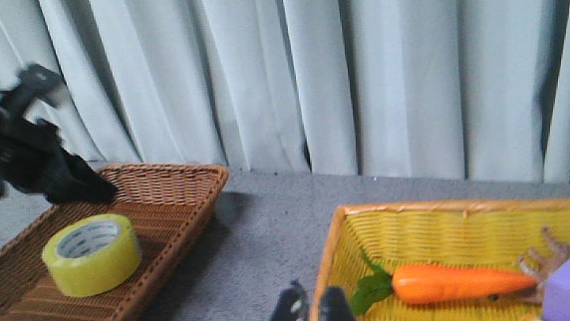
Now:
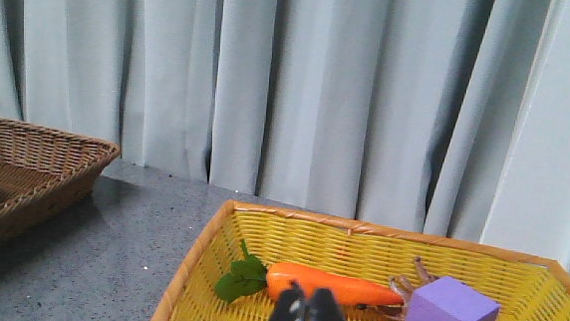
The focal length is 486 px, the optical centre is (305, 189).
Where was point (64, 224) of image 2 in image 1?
[202, 256]
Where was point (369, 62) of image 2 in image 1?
[448, 18]
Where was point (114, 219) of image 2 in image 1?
[240, 239]
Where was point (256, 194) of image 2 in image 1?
[360, 173]
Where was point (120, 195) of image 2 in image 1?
[238, 210]
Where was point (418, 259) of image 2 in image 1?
[544, 229]
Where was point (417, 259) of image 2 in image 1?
[543, 229]
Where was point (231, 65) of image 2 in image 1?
[305, 60]
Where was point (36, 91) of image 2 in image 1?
[140, 125]
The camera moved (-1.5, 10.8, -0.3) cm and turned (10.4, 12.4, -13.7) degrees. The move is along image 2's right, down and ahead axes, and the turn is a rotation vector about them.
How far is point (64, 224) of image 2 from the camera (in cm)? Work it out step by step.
Match in image 1: (202, 256)
Lens distortion: small
Corrected for the turn = (202, 256) rotated by (-10.4, -12.4, 13.7) degrees = (53, 314)
Disparity in y = 314 - 224 = 90 px
Pixels from centre = 314 - 189 = 125 px
Depth = (focal length · move down - pixels from centre · move ahead) / disparity = (486 · 10.8 - 125 · (-0.3)) / 90 = (5248.8 - (-37.5)) / 90 = 5286.3 / 90 = 58.7 cm
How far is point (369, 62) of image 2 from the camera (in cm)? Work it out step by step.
Match in image 1: (448, 18)
Lens distortion: small
Corrected for the turn = (448, 18) rotated by (-10.4, -12.4, 13.7) degrees = (359, 140)
Disparity in y = 140 - 62 = 78 px
Pixels from centre = 140 - 189 = -49 px
Depth = (focal length · move down - pixels from centre · move ahead) / disparity = (486 · 10.8 - (-49) · (-0.3)) / 78 = (5248.8 - 14.7) / 78 = 5234.1 / 78 = 67.1 cm
